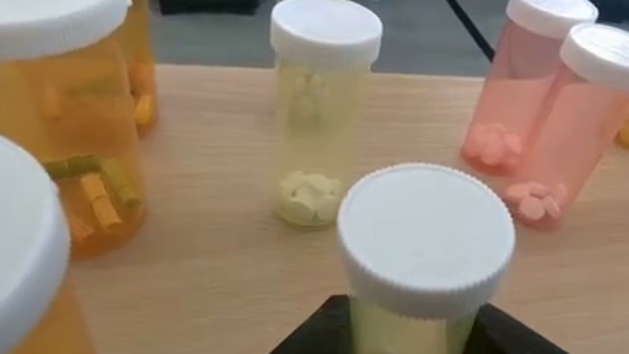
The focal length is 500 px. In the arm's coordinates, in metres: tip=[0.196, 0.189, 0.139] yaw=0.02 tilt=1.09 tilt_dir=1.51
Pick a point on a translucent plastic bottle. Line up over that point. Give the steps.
Translucent plastic bottle: pixel (418, 322)
Spot straight below the gripper: (399, 320)
Error right in the image ≈ -0.004 m
Error up in the image ≈ -0.018 m
Image right, in the arm's axes = (cos(yaw), sin(yaw)) = (cos(0.02), sin(0.02)) = (1.000, 0.020)
Image up, in the arm's axes = (-sin(yaw), cos(yaw)) = (-0.020, 1.000)
Move = error right × image right + error up × image up = -0.004 × (1.000, 0.020) + (-0.018) × (-0.020, 1.000) = (-0.004, -0.018) m
New position = tip + move = (0.196, 0.189) + (-0.004, -0.018) = (0.192, 0.171) m
Length of the move = √((-0.004)² + (-0.018)²) = 0.018 m
Lined up before moving (within 0.02 m)? 0.018 < 0.02, so yes
